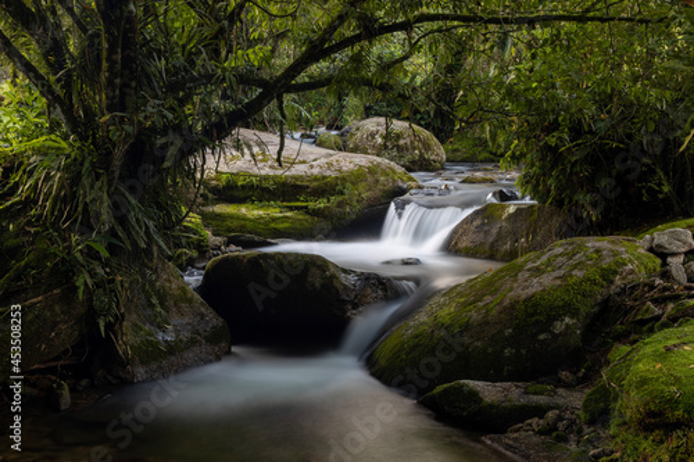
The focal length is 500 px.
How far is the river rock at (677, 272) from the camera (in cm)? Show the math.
Opposite edges: (673, 263), (681, 284)
Actual size ~ 16.5 cm
Apparent size = sqrt((681 - 673)**2 + (284 - 263)**2) = 22 px
Distance = focal length * actual size / apparent size = 500 * 16.5 / 22 = 375.0 cm
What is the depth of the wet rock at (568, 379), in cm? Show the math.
Opposite edges: (558, 378), (577, 378)
Actual size ~ 13.1 cm
Apparent size = 577 - 558 = 19 px
Distance = focal length * actual size / apparent size = 500 * 13.1 / 19 = 344.7 cm
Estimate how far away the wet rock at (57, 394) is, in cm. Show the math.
Opposite edges: (58, 380), (58, 411)
Actual size ~ 23.8 cm
Apparent size = 411 - 380 = 31 px
Distance = focal length * actual size / apparent size = 500 * 23.8 / 31 = 383.9 cm
